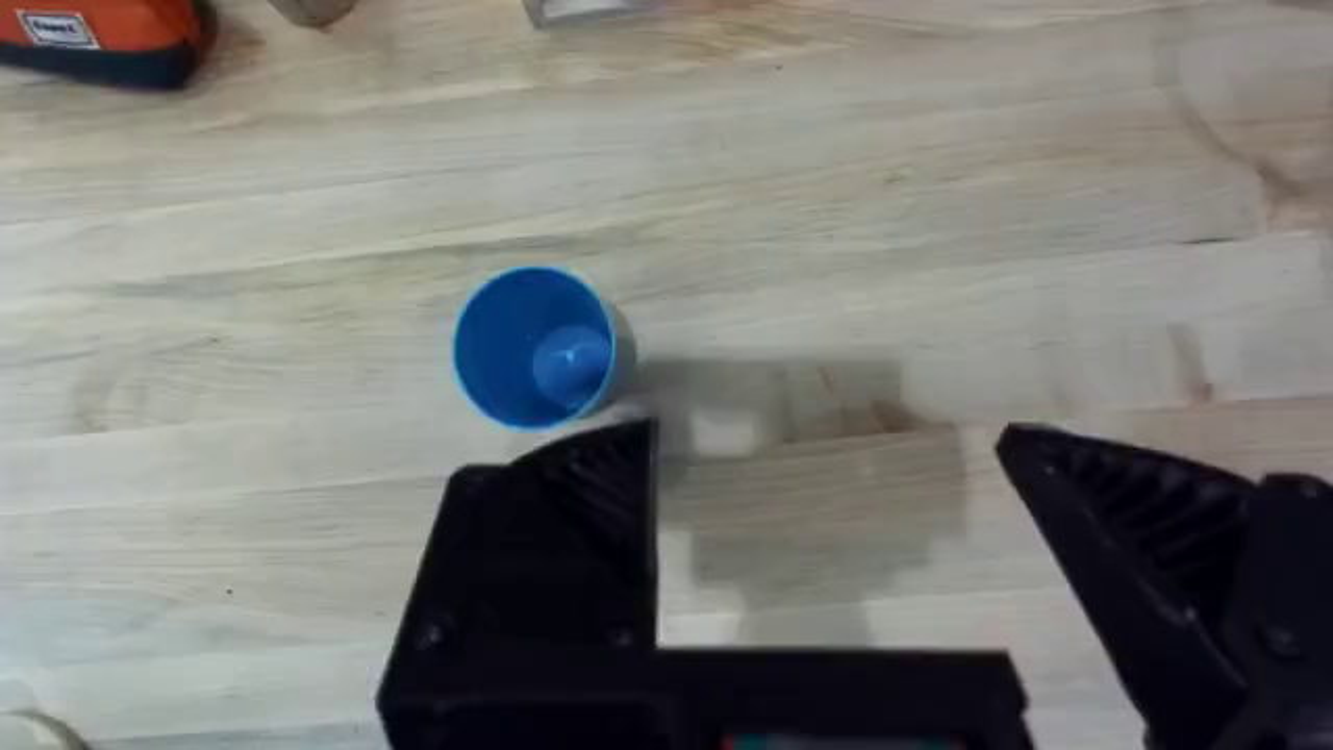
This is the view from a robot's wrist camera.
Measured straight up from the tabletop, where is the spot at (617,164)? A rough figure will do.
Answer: It's 0cm up.
